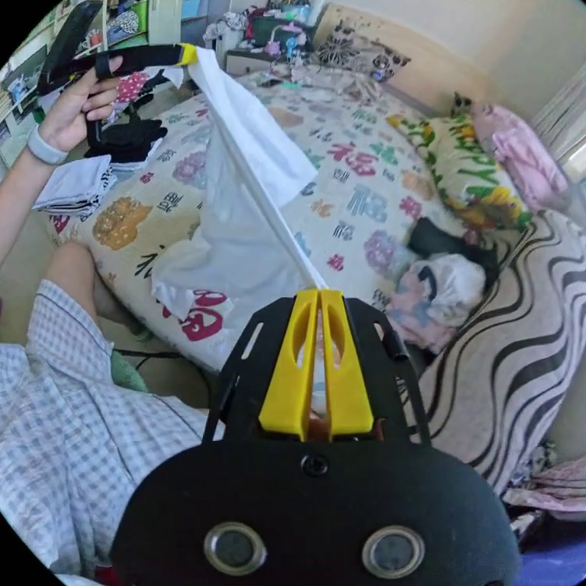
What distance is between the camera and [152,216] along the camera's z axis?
52.7cm

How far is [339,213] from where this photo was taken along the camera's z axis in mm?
618

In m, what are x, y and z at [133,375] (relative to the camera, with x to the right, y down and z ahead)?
(-0.361, 0.178, 0.398)

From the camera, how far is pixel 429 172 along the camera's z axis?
83.8cm

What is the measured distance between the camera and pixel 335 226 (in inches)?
23.57

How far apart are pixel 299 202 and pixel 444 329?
0.517m

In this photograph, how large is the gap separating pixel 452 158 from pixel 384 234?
24.70 inches

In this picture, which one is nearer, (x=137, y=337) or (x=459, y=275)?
(x=459, y=275)

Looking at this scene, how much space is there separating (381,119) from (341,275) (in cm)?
105.1

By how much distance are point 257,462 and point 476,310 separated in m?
0.560

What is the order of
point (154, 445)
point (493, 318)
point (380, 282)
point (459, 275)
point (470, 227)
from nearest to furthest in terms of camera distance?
point (154, 445), point (493, 318), point (459, 275), point (380, 282), point (470, 227)

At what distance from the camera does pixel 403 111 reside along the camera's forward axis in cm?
103.8

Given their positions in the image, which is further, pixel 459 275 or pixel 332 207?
pixel 332 207

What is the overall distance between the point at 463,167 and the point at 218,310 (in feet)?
3.530

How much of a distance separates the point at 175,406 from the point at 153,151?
2.600 ft

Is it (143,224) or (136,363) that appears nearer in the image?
(143,224)

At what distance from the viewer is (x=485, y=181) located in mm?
580

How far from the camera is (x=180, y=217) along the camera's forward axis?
1.768 ft

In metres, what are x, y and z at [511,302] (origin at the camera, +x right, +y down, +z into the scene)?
(0.458, 0.018, 0.314)

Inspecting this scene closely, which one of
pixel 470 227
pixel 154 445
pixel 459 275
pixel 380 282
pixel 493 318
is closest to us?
pixel 154 445

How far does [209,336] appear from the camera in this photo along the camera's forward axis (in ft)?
1.506

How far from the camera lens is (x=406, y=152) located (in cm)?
85.3

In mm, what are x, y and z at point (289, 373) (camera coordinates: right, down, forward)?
(-2, 28, 74)
